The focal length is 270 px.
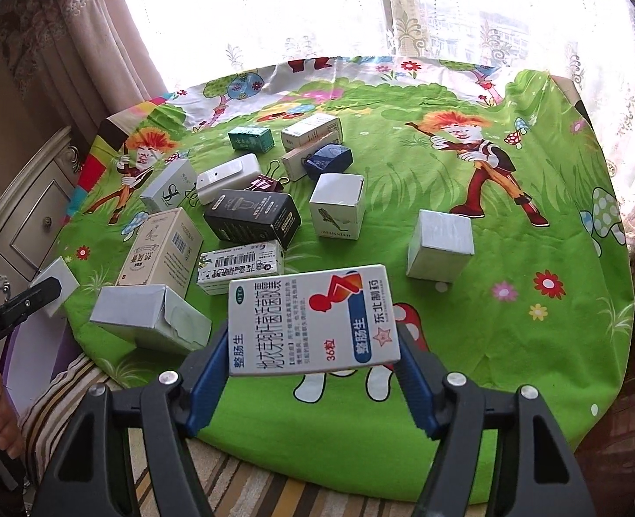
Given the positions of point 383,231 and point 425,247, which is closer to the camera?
point 425,247

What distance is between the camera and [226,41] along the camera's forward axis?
49.3cm

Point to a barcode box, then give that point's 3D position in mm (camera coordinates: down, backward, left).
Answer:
[241, 266], at (7, -214, 62)

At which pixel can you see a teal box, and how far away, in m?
(250,139), 0.356 m

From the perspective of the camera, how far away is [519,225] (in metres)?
0.210

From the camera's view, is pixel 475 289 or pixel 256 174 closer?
pixel 475 289

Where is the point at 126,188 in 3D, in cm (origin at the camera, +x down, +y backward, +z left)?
(-13.5, -42.1, 37.8)

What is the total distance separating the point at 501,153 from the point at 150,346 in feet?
1.497

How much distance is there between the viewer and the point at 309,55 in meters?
0.521

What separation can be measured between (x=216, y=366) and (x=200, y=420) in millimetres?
23

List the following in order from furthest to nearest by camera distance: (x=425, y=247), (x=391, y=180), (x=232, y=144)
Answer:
(x=232, y=144) > (x=391, y=180) > (x=425, y=247)

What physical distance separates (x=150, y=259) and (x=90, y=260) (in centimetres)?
23.4

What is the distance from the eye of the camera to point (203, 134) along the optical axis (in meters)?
0.488

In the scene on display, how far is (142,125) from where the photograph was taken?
1.507 ft

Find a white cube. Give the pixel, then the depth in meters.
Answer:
[439,244], 0.165 meters

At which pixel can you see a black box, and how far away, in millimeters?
[252,215], 227 millimeters

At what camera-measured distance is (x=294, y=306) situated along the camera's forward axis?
0.340 ft

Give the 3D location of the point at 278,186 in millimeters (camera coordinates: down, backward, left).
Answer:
(-80, -289, 44)

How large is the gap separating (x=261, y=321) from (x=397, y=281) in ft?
0.442

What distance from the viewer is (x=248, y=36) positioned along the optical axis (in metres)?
0.485

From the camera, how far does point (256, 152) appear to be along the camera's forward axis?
14.62 inches
